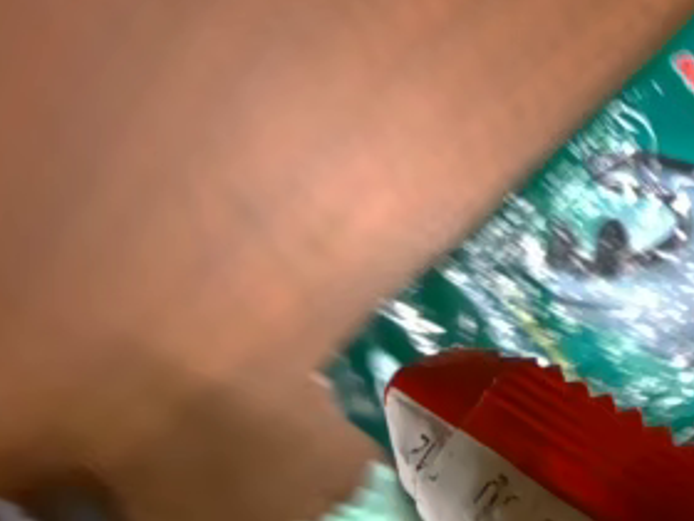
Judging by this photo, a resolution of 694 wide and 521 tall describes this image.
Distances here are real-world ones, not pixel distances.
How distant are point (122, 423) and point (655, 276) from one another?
0.377 meters

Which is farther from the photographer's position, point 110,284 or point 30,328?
point 30,328

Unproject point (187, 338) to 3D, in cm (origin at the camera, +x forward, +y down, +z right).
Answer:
(48.2, 4.4, -8.8)

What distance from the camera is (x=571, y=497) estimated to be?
0.075 m

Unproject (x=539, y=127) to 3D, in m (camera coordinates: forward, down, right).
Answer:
(0.311, -0.053, 0.076)

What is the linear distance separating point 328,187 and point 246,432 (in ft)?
0.527

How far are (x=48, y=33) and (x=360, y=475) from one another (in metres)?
0.306

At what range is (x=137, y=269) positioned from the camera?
0.494 m

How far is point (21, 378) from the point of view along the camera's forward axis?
0.608 metres

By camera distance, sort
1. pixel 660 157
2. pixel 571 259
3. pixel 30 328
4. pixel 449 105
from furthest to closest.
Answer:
pixel 30 328 → pixel 449 105 → pixel 571 259 → pixel 660 157

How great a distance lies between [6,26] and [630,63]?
0.388 meters

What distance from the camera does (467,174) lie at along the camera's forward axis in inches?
13.29

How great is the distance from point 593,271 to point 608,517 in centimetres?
23.3

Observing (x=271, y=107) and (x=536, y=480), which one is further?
(x=271, y=107)

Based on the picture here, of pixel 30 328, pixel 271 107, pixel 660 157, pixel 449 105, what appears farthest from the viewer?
pixel 30 328

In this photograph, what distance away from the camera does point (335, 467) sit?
43.0cm

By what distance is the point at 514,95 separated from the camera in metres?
0.315

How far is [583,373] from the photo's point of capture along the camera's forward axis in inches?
12.13

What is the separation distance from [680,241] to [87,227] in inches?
14.33

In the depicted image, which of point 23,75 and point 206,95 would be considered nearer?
point 206,95

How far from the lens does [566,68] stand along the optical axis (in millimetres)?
298

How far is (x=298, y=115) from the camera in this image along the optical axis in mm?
390

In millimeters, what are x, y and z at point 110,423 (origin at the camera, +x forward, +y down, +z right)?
(551, 104, -148)
